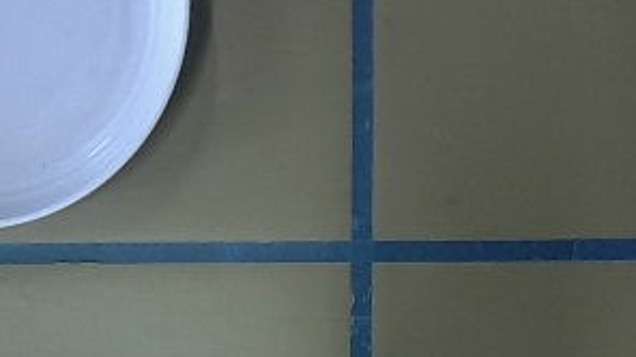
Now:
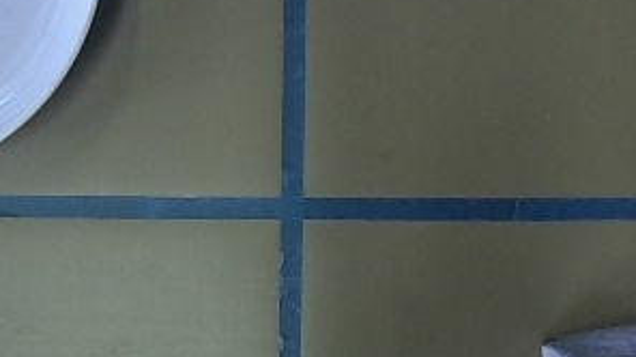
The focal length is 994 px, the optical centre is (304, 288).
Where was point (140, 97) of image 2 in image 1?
[218, 150]
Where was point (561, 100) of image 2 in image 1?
[616, 146]
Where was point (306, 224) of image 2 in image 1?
[375, 266]
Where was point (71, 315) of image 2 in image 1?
[153, 355]
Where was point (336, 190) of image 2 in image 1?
[403, 233]
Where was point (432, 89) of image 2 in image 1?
[494, 137]
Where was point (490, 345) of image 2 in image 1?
out of view
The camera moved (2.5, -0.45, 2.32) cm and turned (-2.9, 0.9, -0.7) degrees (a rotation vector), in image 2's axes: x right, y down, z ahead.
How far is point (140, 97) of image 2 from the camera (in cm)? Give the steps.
Same point in image 1: (218, 150)
Lens distortion: small
Corrected for the turn = (218, 150) rotated by (2.9, -0.9, 0.7) degrees = (203, 97)
Shift in x = 203 − 140 = 63 px
Pixels from centre = 203 − 304 = -101 px
Depth = (focal length × move right − pixels from centre × move ahead) ÷ shift = (994 × 2.5 − (-101) × 2.32) ÷ 63 = (2485 − (-234.32)) ÷ 63 = 2719.32 ÷ 63 = 43.2 cm
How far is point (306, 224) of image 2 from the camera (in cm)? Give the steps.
Same point in image 1: (375, 266)
Lens distortion: small
Corrected for the turn = (375, 266) rotated by (2.9, -0.9, 0.7) degrees = (360, 216)
Shift in x = 360 − 306 = 54 px
Pixels from centre = 360 − 304 = 56 px
Depth = (focal length × move right − pixels from centre × move ahead) ÷ shift = (994 × 2.5 − 56 × 2.32) ÷ 54 = (2485 − 129.92) ÷ 54 = 2355.08 ÷ 54 = 43.6 cm
